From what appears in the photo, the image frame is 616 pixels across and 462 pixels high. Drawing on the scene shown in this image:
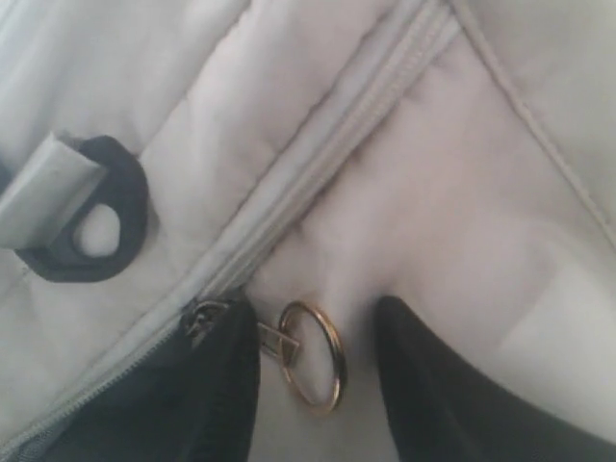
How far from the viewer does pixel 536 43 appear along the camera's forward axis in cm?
8.3

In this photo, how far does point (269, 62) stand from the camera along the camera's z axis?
8.7cm

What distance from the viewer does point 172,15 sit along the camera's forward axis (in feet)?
0.30

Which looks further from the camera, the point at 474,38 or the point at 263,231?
the point at 263,231

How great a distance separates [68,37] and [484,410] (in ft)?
0.34

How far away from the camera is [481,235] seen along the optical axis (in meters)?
0.10

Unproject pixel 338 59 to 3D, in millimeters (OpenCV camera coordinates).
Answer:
(6, -28, 87)

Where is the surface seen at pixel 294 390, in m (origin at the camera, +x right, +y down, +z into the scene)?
(-0.003, 0.045, 0.120)

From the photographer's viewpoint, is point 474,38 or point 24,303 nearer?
point 474,38

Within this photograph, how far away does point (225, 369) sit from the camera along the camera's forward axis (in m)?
0.09

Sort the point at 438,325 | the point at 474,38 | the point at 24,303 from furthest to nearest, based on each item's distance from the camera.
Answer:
the point at 24,303
the point at 438,325
the point at 474,38

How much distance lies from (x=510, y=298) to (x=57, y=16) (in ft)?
0.36

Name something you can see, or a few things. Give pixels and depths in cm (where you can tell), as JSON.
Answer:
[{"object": "grey zipper", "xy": [318, 164], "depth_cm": 9.9}, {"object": "black strap ring", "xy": [126, 197]}]

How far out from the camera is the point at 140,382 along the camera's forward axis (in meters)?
0.14

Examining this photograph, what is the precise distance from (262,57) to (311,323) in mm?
63

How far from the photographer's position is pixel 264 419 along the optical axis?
0.12 m

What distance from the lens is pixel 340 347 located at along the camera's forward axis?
0.11 metres

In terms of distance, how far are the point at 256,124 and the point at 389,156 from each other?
0.092ft
